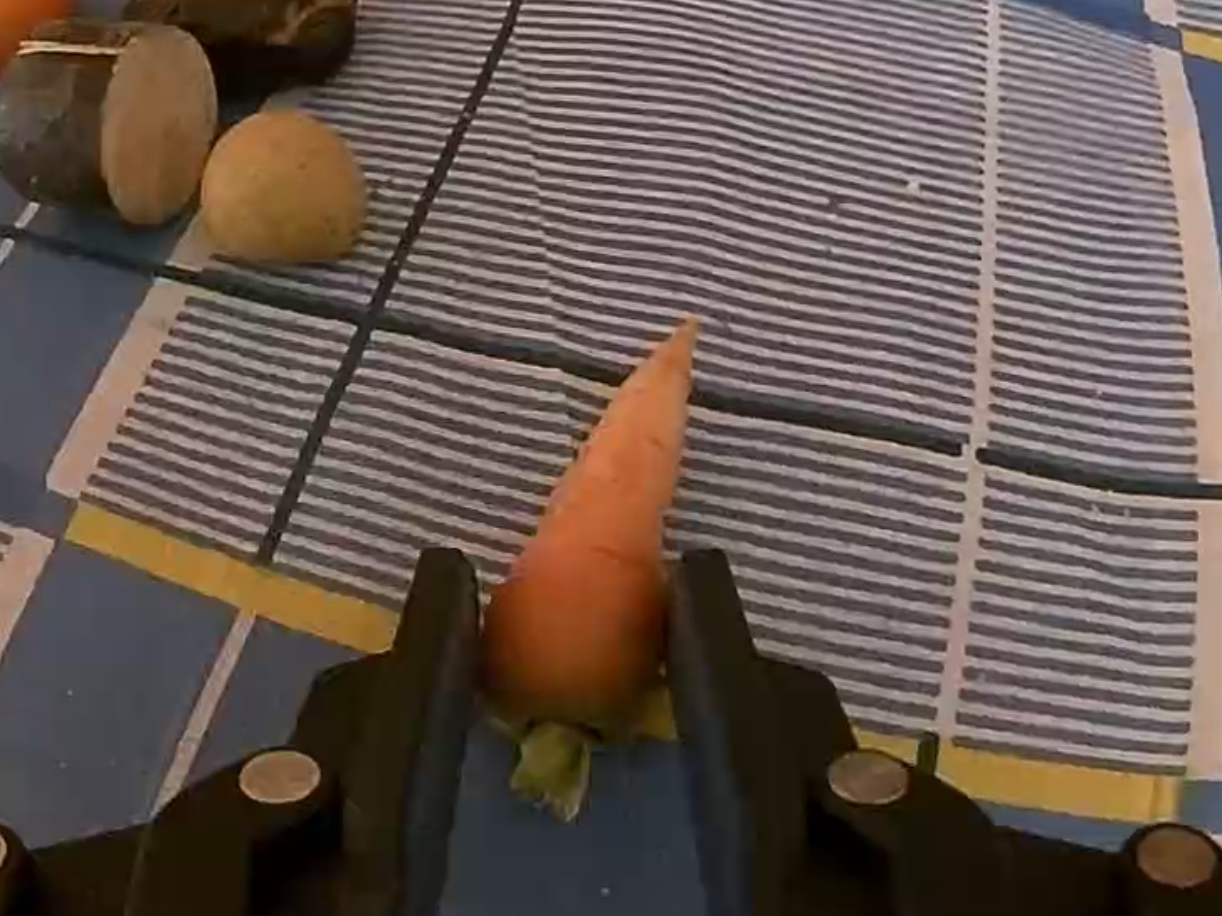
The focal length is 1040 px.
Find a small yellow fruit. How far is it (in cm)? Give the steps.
Pixel: (278, 189)
Edges: (284, 110), (284, 263)
Apparent size = 263 - 110 = 153 px
Physical size ~ 2.5 cm
Distance = focal length * physical size / apparent size = 1040 * 2.5 / 153 = 17.0 cm
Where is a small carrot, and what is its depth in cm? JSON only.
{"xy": [577, 614], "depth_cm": 11.5}
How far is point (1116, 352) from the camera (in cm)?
15.0
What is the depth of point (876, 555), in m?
0.136
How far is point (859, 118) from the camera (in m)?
0.181
